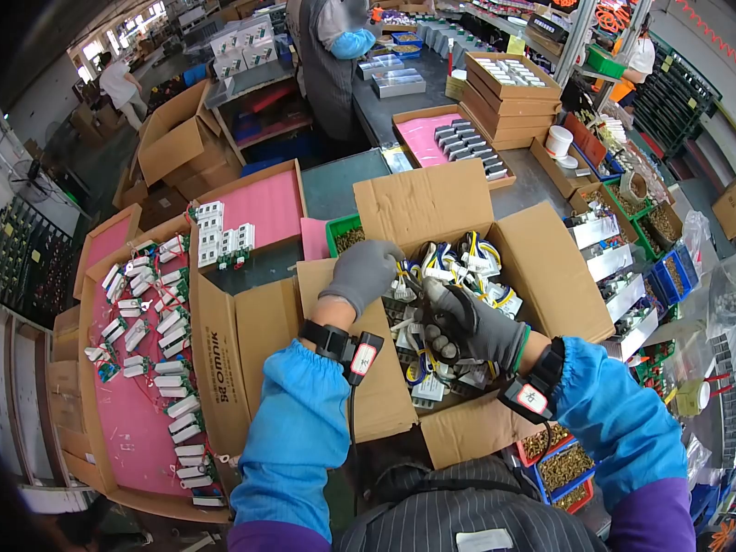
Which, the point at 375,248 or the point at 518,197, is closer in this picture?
the point at 375,248

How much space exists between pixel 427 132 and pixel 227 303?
86.0 centimetres

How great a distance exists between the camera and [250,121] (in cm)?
161.7

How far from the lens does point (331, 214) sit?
0.820m

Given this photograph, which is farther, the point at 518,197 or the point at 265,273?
the point at 518,197

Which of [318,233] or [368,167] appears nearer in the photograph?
[318,233]

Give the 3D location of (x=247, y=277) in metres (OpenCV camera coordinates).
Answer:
(-0.357, 0.004, 0.780)

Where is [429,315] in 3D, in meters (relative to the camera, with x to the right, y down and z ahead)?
(0.087, 0.056, 0.393)

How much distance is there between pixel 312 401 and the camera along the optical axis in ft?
0.869

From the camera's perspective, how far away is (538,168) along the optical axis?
0.851 m

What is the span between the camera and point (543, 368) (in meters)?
0.261

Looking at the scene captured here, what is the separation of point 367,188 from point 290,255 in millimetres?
422

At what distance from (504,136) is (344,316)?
87.2 centimetres

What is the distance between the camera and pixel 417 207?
44.8 cm

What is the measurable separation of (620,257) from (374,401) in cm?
73.0

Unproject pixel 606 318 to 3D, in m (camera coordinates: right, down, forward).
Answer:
(0.392, 0.072, 0.339)

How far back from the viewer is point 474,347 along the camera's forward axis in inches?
12.85

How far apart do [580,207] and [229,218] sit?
1171 mm

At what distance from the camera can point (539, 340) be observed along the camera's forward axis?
0.913 ft

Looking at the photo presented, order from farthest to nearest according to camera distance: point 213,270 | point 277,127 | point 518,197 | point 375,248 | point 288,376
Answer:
point 277,127, point 518,197, point 213,270, point 375,248, point 288,376

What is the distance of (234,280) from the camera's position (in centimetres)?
77.6

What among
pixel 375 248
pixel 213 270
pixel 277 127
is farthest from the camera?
pixel 277 127

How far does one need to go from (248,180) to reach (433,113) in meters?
0.725
